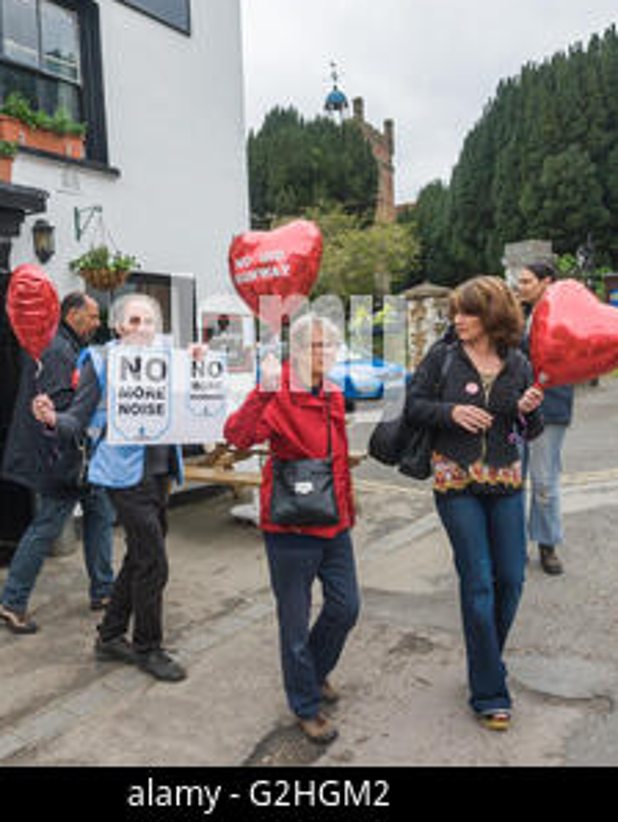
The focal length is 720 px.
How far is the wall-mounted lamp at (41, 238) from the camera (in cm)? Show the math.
Edge pixels: (41, 218), (43, 264)
Actual size ~ 36.7 cm
Size in the image = sqrt((43 - 41)**2 + (264 - 218)**2) = 46 px
Depth = focal length * actual size / size in the image = 720 * 36.7 / 46 = 574.4 cm
